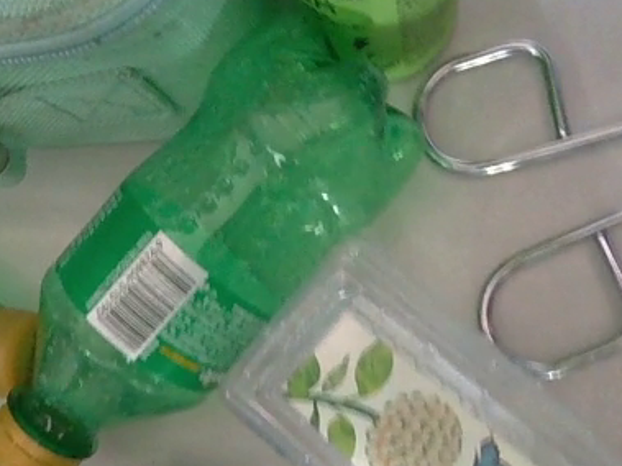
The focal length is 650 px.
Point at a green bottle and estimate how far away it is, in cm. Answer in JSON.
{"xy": [217, 264], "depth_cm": 16.7}
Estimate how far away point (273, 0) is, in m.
0.17
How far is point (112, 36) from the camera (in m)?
0.15
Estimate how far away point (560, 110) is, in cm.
20.1
